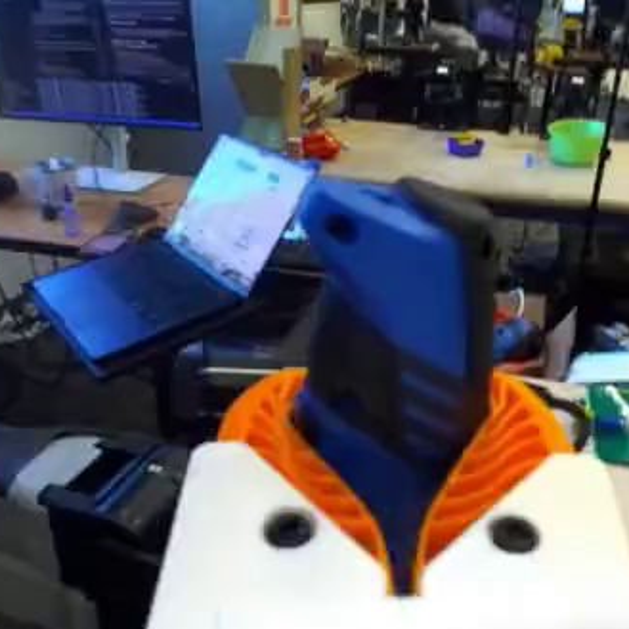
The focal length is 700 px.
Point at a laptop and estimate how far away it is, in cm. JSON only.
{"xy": [173, 280], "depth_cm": 112.7}
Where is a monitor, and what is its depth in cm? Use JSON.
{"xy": [238, 211], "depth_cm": 115.3}
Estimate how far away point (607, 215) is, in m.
2.363
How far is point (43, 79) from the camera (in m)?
1.908
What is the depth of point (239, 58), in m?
2.543
